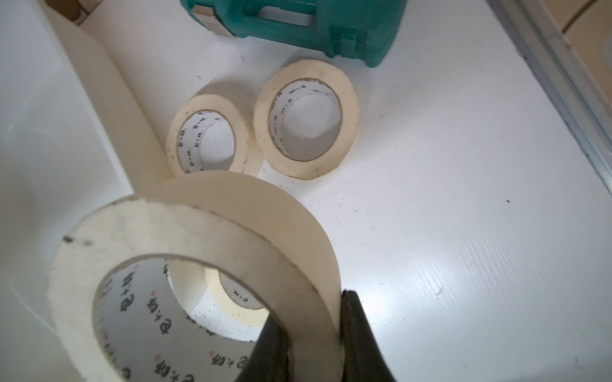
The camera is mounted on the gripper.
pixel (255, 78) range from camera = 27.3 cm
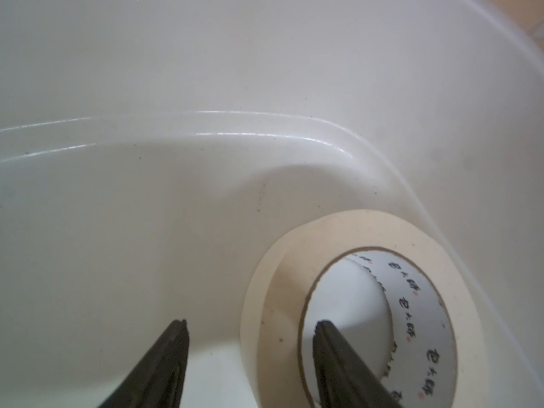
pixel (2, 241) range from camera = 9.3 cm
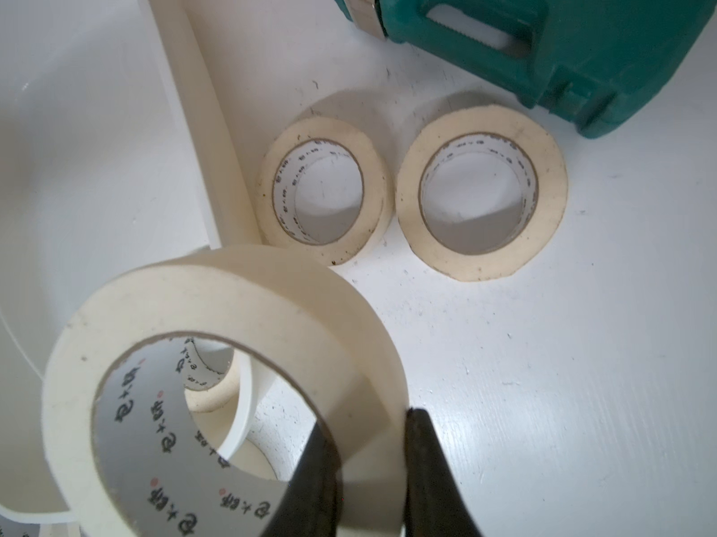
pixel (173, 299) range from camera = 8.0 cm
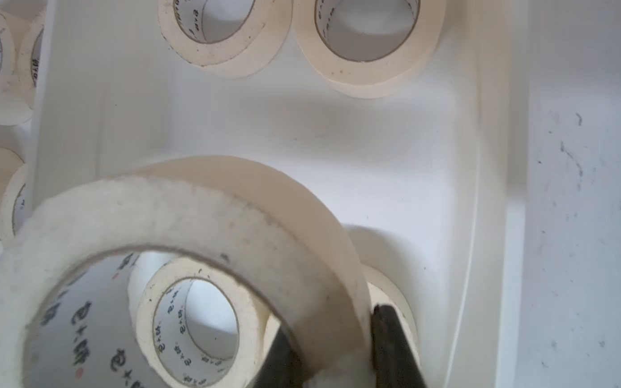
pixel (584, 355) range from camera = 22.1 cm
